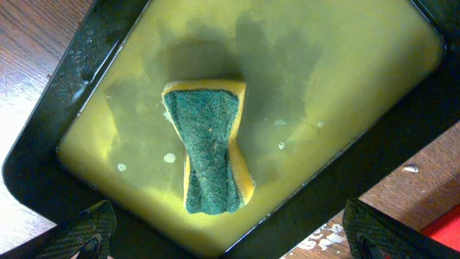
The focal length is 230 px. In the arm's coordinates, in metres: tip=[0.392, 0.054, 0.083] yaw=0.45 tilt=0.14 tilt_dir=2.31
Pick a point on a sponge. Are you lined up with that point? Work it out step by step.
Sponge: pixel (203, 101)
Where the gripper would land: (232, 156)
Offset right in the image ~ -0.016 m
Offset up in the image ~ 0.036 m
Image right, in the arm's axes = (cos(yaw), sin(yaw)) = (cos(0.45), sin(0.45)) = (0.900, 0.435)
Image up, in the arm's axes = (-sin(yaw), cos(yaw)) = (-0.435, 0.900)
Move = offset right * image right + offset up * image up = -0.016 * (0.900, 0.435) + 0.036 * (-0.435, 0.900) = (-0.030, 0.025) m
Target = tip + move = (0.392, 0.054) + (-0.030, 0.025) = (0.362, 0.079) m
Distance to move = sqrt((-0.030)**2 + 0.025**2) = 0.039 m
Lined up (within 0.02 m)? 0.039 >= 0.02, so no
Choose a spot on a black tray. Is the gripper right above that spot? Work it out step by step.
Black tray: pixel (45, 189)
Where the gripper would land: (232, 156)
Offset right in the image ~ -0.138 m
Offset up in the image ~ -0.035 m
Image right, in the arm's axes = (cos(yaw), sin(yaw)) = (cos(0.45), sin(0.45)) = (0.900, 0.435)
Image up, in the arm's axes = (-sin(yaw), cos(yaw)) = (-0.435, 0.900)
Move = offset right * image right + offset up * image up = -0.138 * (0.900, 0.435) + (-0.035) * (-0.435, 0.900) = (-0.109, -0.092) m
Target = tip + move = (0.392, 0.054) + (-0.109, -0.092) = (0.283, -0.038) m
Distance to move = sqrt((-0.109)**2 + (-0.092)**2) = 0.143 m
Lined up (within 0.02 m)? 0.143 >= 0.02, so no
